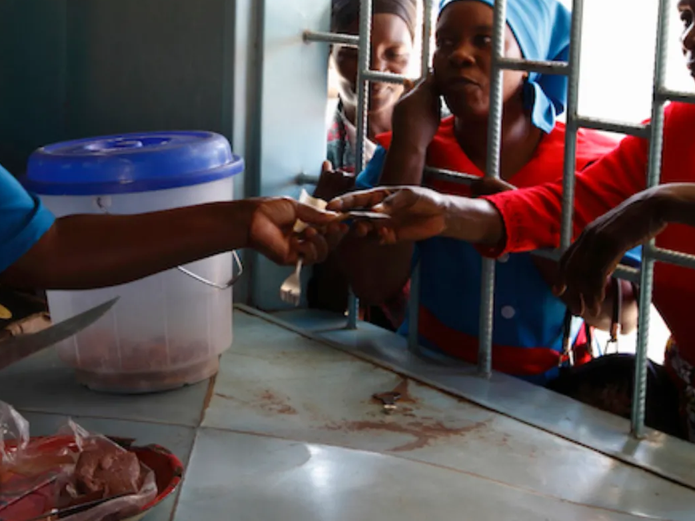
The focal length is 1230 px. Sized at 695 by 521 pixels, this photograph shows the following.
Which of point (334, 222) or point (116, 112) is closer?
point (334, 222)

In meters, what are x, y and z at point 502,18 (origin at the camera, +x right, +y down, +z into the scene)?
(0.29, -0.45, 2.31)

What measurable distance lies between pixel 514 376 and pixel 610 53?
187 centimetres

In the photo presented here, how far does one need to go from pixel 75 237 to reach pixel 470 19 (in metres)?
0.90

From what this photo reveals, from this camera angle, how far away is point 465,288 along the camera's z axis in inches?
102

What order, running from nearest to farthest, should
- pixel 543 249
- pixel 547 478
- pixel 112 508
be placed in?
pixel 112 508 → pixel 547 478 → pixel 543 249

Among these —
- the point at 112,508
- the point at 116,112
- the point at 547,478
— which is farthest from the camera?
the point at 116,112

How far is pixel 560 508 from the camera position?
188 cm

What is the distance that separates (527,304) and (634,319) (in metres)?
0.37

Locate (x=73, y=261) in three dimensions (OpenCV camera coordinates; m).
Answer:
(-0.47, 0.00, 2.10)

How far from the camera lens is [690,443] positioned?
7.22 ft

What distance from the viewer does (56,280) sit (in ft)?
6.94

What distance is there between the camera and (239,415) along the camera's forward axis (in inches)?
87.4

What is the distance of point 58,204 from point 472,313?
87 centimetres

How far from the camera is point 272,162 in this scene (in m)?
2.84

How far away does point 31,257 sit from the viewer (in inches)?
82.1

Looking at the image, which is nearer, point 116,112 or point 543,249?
point 543,249

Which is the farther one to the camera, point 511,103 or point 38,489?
point 511,103

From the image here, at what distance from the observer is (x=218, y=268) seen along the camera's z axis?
237 centimetres

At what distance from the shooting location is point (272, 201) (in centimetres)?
220

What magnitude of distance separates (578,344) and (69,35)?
158 centimetres

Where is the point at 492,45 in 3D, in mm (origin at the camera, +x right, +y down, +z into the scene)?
(269, -404, 2333)

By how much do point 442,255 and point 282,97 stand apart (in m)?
0.54
